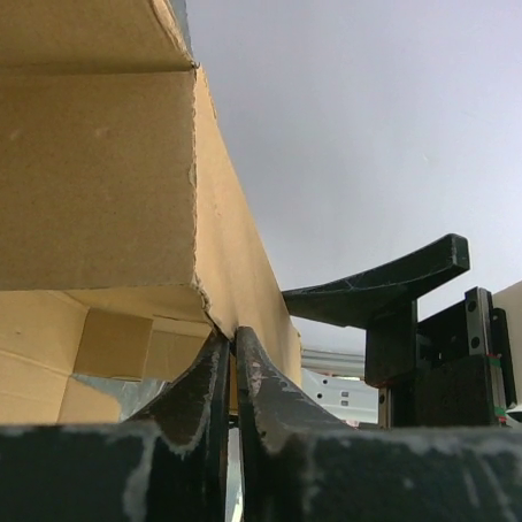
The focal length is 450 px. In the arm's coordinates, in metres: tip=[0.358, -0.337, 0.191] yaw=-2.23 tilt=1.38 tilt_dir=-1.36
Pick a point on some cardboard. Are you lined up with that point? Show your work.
Cardboard: at (41, 35)
Where the gripper would land if lowered straight down: left of the picture
Offset right in the picture ≈ -0.044 m (as if seen from straight overhead; perspective puts the point's pixel right of the landing spot)
Offset up in the picture ≈ 0.082 m
Picture right, in the arm's axes = (cos(yaw), sin(yaw)) = (cos(-2.23), sin(-2.23)) = (-0.612, -0.790)
Picture up, in the arm's axes = (-sin(yaw), cos(yaw)) = (0.790, -0.612)
Move = offset right × picture right + offset up × picture up = -0.044 × (-0.612, -0.790) + 0.082 × (0.790, -0.612) = (0.092, -0.015) m
Goal = tip + move = (0.358, -0.337) + (0.092, -0.015) = (0.450, -0.352) m
Distance to move = √(0.092² + (-0.015)²) = 0.093 m
Lined up (within 0.02 m)? 0.093 ≥ 0.02, so no
